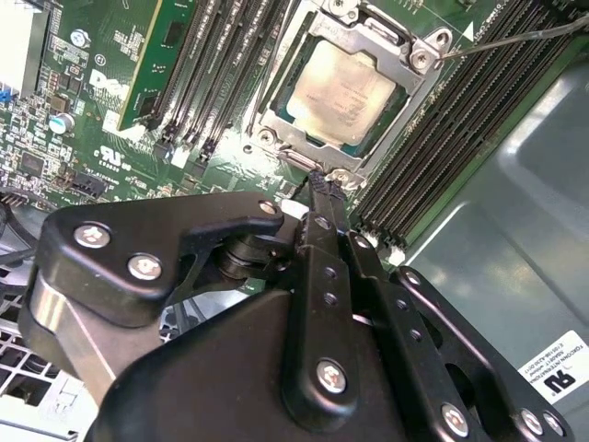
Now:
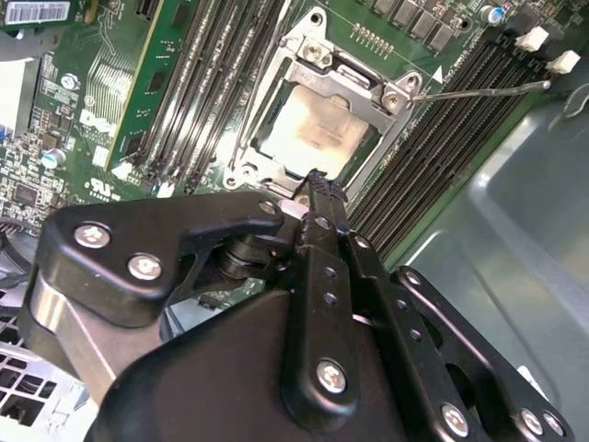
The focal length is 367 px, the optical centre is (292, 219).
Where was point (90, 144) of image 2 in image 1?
[100, 107]
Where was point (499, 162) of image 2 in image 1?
[529, 128]
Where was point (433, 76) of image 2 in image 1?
[463, 34]
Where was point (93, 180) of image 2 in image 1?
[103, 147]
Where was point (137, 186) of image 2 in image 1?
[149, 154]
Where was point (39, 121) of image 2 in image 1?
[46, 82]
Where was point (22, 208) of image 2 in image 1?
[28, 179]
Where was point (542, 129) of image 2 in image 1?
[578, 91]
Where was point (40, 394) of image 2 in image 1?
[47, 374]
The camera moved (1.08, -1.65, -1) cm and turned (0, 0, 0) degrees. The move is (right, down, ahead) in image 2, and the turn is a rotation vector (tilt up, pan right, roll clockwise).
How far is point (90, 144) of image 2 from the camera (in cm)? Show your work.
In image 1: (100, 107)
Lens distortion: small
Without the rotation = (100, 107) rotated by (0, 0, 0) degrees = (100, 107)
Parallax in y = 107 - 144 = -37 px
Pixels from centre = 107 - 219 = -112 px
Depth = (focal length * move down - pixels from centre * move ahead) / parallax = (367 * (-1.65) - (-112) * (-1)) / (-37) = (-605.55 - 112) / (-37) = -717.55 / (-37) = 19.4 cm
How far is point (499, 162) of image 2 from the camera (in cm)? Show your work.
In image 1: (529, 128)
Lens distortion: small
Without the rotation = (529, 128) rotated by (0, 0, 0) degrees = (529, 128)
Parallax in y = 128 - 162 = -34 px
Pixels from centre = 128 - 219 = -91 px
Depth = (focal length * move down - pixels from centre * move ahead) / parallax = (367 * (-1.65) - (-91) * (-1)) / (-34) = (-605.55 - 91) / (-34) = -696.55 / (-34) = 20.5 cm
